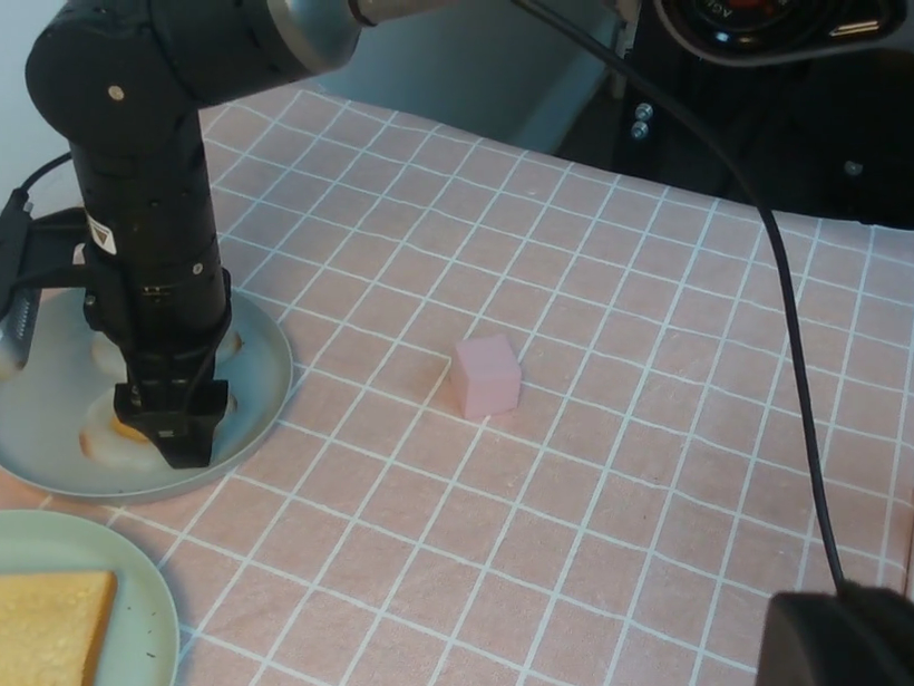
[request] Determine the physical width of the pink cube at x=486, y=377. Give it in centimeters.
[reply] about 4cm
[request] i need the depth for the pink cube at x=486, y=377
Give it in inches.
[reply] about 25in
